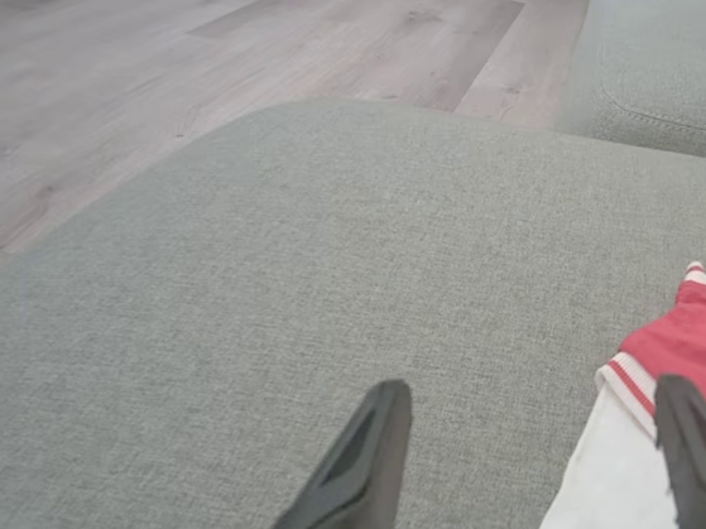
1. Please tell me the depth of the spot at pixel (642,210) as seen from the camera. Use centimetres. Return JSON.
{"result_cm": 30.6}
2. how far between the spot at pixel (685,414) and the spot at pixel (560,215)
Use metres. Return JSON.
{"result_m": 0.232}
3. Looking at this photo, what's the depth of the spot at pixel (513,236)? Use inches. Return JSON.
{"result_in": 11.3}
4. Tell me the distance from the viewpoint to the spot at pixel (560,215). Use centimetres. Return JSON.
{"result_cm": 30.3}
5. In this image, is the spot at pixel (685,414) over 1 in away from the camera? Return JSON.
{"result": true}
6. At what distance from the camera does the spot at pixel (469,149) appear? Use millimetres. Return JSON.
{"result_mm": 384}
